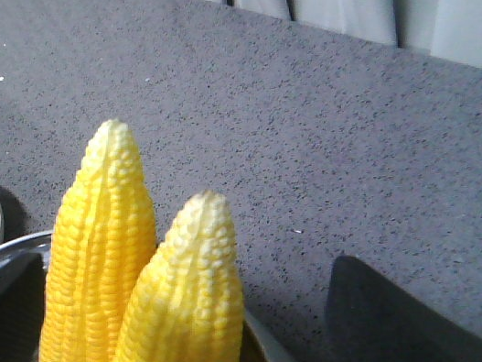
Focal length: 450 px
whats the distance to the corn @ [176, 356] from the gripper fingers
1.5 inches.

